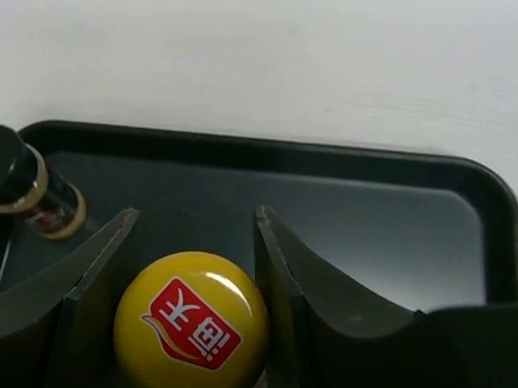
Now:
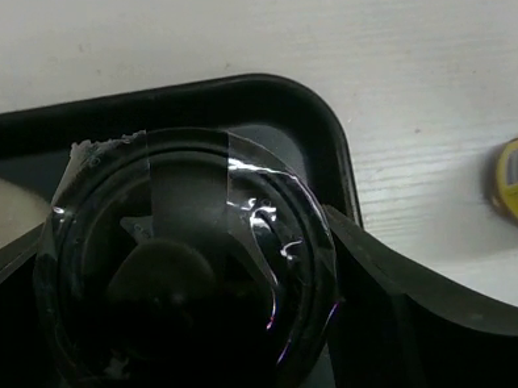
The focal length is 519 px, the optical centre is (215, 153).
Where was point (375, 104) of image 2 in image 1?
out of view
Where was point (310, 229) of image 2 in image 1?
moved
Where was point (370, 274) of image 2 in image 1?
on the gripper
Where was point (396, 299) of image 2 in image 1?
on the gripper
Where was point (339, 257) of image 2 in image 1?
on the gripper
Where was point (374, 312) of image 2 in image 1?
on the gripper
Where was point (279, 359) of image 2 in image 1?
moved
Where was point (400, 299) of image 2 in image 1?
on the gripper
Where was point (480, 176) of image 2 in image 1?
out of view
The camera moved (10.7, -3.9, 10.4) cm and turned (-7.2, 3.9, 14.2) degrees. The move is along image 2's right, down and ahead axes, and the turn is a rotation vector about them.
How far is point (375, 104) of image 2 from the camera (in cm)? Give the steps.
In image 1: out of view, so can't triangulate
Depth ≈ 24.1 cm
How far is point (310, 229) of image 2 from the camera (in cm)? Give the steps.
In image 1: it moved, so can't triangulate
Depth ≈ 10.8 cm
